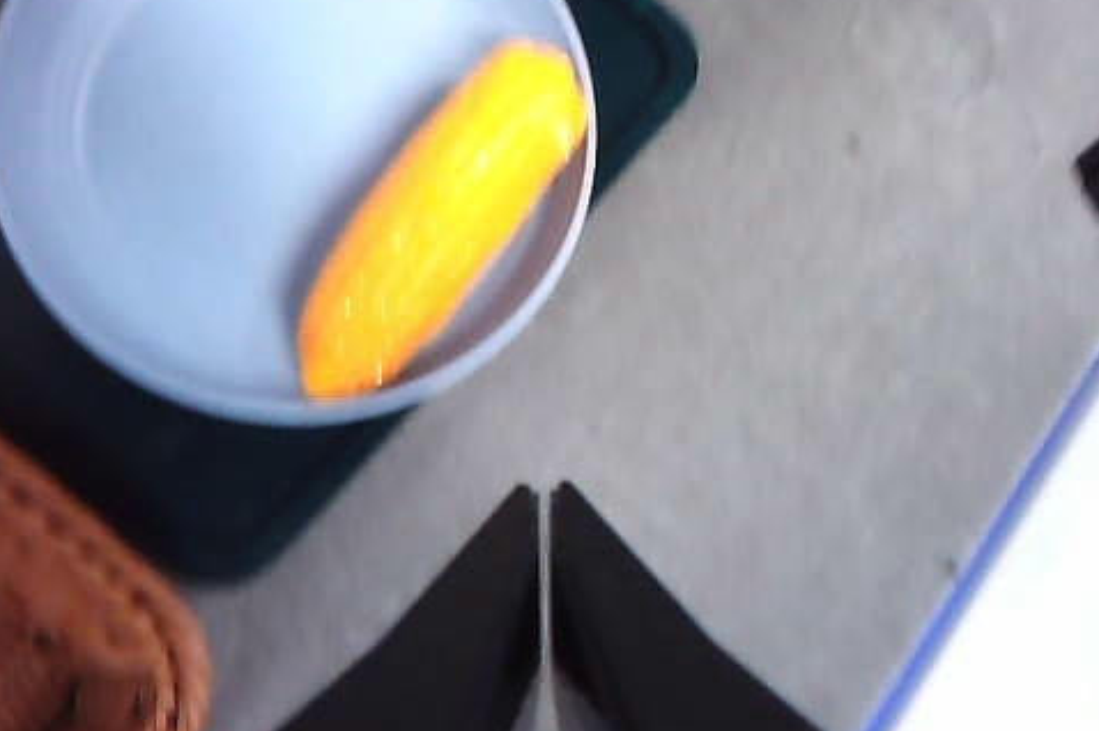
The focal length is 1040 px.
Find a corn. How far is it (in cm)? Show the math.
Position in the image: (465, 180)
Edges: (306, 394), (560, 52)
Span in the image = √((560 - 306)² + (394 - 52)²) = 426 px
Actual span ≈ 14.8 cm
Distance = focal length × actual span / span in the image = 1040 × 14.8 / 426 = 36.1 cm
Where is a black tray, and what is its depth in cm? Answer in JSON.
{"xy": [210, 495], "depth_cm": 34.4}
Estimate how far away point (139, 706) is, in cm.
28.3
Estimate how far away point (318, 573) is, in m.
0.350
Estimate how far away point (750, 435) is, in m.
0.390
